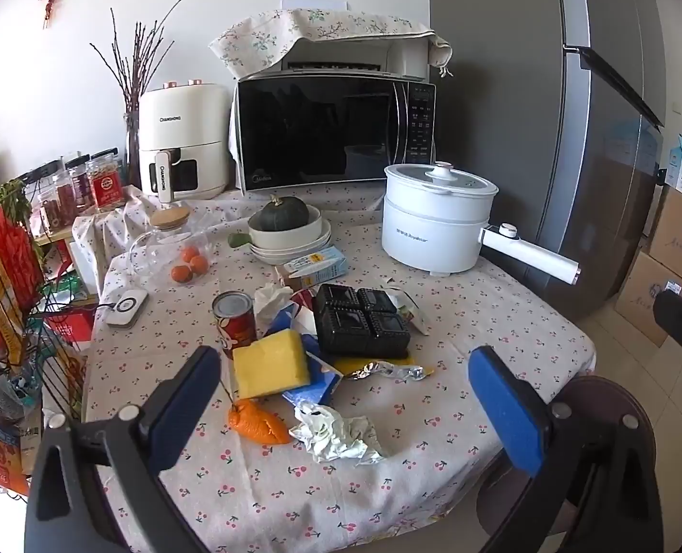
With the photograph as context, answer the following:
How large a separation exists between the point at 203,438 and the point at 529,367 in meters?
0.425

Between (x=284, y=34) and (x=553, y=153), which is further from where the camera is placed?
(x=553, y=153)

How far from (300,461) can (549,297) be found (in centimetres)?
66.4

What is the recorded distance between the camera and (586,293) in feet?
2.315

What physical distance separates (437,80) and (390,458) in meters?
1.003

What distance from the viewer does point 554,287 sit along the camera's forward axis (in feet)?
1.911

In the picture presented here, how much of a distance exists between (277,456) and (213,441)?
0.241 feet

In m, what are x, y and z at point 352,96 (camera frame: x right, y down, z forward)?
(0.024, -0.378, 0.537)

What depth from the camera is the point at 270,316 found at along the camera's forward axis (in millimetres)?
427

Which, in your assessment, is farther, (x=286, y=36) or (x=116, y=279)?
(x=116, y=279)

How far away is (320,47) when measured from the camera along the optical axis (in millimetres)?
510

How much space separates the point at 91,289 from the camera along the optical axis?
59.1 centimetres

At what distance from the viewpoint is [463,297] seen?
492 millimetres

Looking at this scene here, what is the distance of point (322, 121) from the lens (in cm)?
55.2

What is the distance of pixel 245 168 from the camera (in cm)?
55.4

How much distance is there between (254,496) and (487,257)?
2.462ft

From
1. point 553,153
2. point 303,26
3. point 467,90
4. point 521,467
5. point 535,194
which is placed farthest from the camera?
point 467,90

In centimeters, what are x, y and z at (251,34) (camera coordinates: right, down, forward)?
(-17.2, -45.8, 40.2)

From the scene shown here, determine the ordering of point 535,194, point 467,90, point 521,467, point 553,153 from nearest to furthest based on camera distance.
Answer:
1. point 521,467
2. point 553,153
3. point 535,194
4. point 467,90

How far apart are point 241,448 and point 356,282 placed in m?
0.342

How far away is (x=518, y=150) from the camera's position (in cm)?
56.4

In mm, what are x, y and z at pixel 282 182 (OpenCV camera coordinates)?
(-126, -200, 599)

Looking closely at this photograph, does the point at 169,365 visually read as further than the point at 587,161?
No
